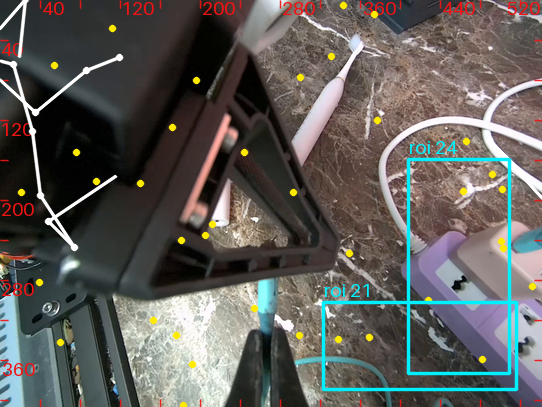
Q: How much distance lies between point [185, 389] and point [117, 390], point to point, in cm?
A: 6.8 cm
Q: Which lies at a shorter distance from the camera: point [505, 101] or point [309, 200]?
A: Point [309, 200]
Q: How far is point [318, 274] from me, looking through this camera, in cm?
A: 21.8 cm
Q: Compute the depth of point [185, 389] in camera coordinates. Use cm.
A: 19.0 cm
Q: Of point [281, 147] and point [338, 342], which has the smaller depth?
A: Point [281, 147]
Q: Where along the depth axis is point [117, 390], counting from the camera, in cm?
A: 19.8 cm
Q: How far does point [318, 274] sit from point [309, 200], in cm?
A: 14.3 cm
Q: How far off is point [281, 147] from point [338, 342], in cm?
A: 18.2 cm
